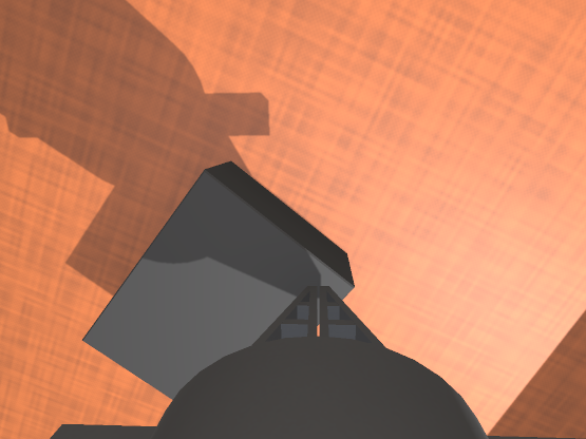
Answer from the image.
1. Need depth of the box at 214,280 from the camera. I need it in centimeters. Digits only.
15.9
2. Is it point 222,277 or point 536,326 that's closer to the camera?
point 222,277
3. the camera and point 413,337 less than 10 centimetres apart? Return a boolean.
false
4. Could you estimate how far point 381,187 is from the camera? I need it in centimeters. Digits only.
18.8
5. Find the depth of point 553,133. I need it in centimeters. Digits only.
17.3
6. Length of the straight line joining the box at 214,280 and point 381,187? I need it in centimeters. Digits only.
10.5
